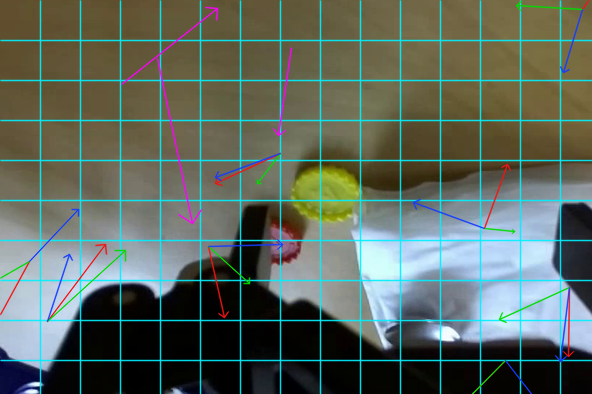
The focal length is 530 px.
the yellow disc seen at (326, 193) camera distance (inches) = 9.6
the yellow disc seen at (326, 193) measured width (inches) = 1.3
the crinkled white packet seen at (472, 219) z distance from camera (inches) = 9.6
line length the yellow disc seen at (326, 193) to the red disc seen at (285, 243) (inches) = 1.8
